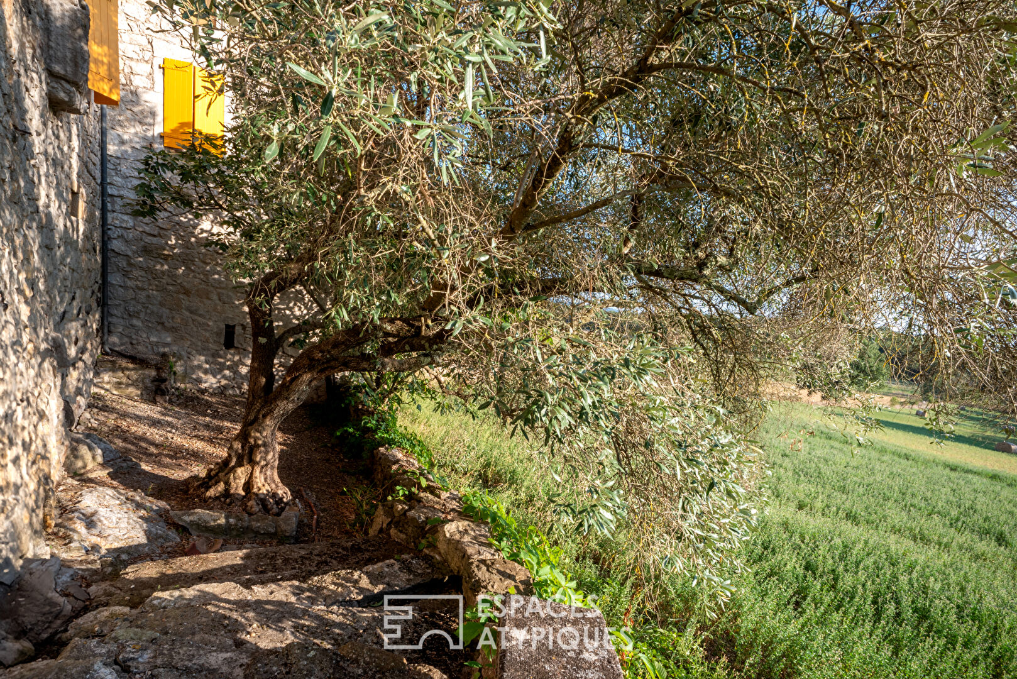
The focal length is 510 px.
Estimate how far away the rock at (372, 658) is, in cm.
266.2
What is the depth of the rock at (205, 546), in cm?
443.0
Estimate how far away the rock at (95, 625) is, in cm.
275.8
